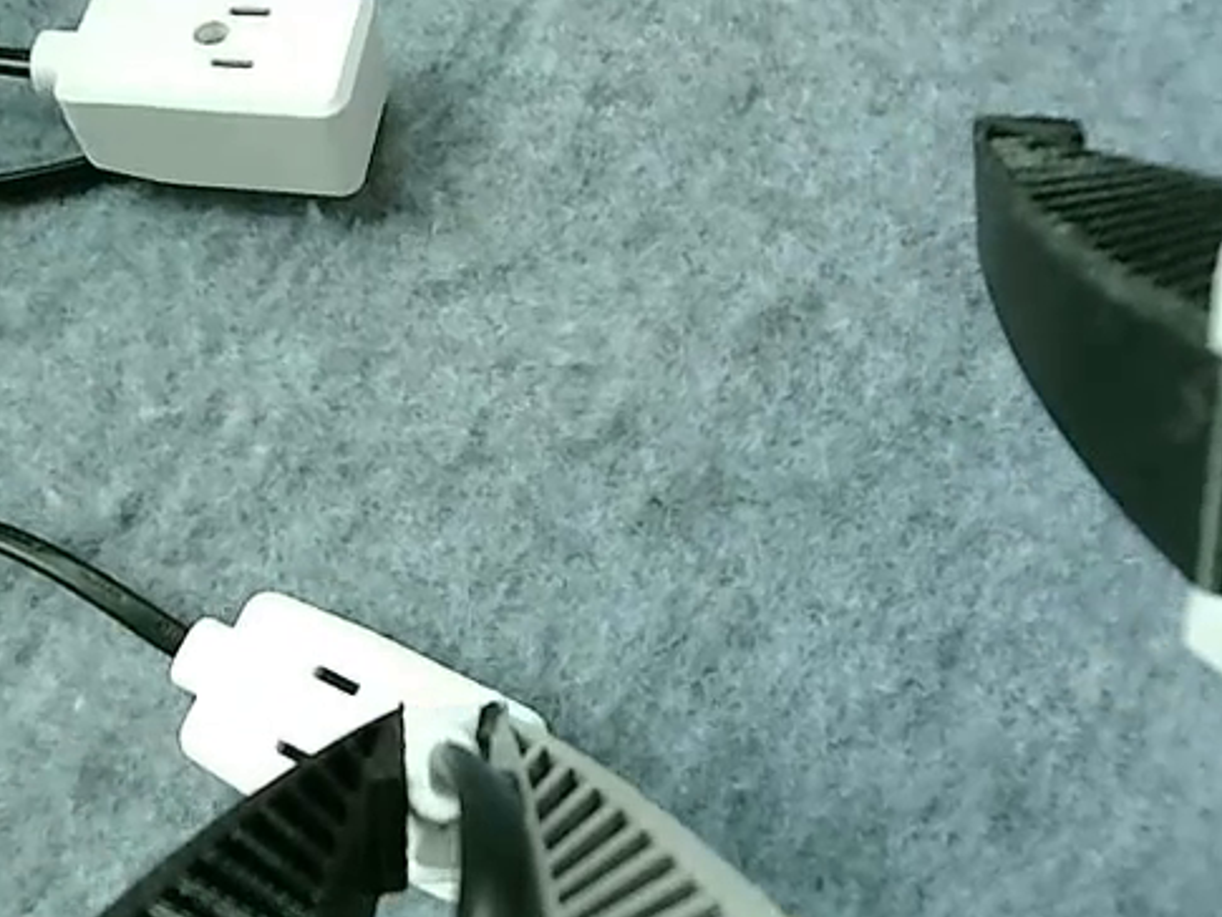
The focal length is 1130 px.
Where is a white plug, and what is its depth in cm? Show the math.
Pixel: (207, 119)
Edge pixels: (32, 79), (385, 92)
Size in the image = sqrt((385 - 32)**2 + (92 - 79)**2) = 353 px
Real size ~ 5.2 cm
Distance = focal length * real size / size in the image = 1130 * 5.2 / 353 = 16.6 cm
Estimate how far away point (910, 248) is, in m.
0.16
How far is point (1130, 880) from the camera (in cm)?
15.2
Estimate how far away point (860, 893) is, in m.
0.15
